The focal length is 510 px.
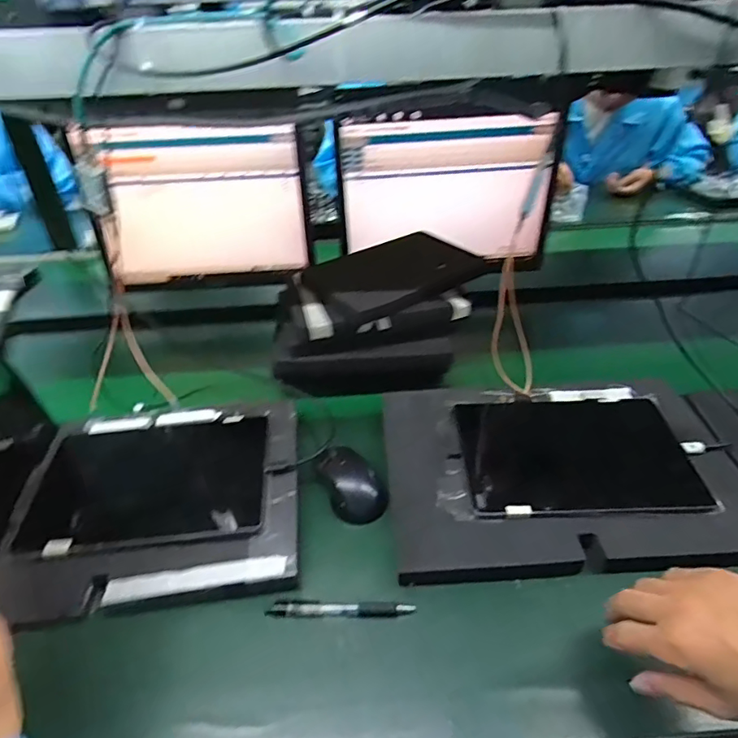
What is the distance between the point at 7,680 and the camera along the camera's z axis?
326mm

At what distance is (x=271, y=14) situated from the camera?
0.442m

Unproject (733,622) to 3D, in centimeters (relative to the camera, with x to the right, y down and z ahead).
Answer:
(24.9, 17.3, 35.2)

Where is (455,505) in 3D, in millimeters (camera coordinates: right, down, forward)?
(93, 146, 554)

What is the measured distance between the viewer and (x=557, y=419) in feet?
2.544

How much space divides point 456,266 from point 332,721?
664mm

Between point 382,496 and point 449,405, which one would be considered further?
point 449,405

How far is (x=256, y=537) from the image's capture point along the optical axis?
525 millimetres

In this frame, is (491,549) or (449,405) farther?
(449,405)

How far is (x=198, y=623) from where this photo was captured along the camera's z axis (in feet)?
1.609

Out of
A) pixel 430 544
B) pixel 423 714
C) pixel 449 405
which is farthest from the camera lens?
pixel 449 405

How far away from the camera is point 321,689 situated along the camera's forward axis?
43.6 centimetres

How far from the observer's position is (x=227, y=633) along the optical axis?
482mm

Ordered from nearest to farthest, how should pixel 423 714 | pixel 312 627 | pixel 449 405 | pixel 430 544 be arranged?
1. pixel 423 714
2. pixel 312 627
3. pixel 430 544
4. pixel 449 405

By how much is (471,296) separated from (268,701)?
1.756ft

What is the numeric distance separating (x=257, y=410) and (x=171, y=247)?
389mm

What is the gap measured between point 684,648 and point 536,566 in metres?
0.160

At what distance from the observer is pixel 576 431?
75.5 cm

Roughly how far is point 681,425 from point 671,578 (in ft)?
0.934

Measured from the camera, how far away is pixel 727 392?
0.671 meters

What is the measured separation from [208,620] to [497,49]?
0.595 meters

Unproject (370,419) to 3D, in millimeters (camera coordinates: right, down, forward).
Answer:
(2, 65, 661)
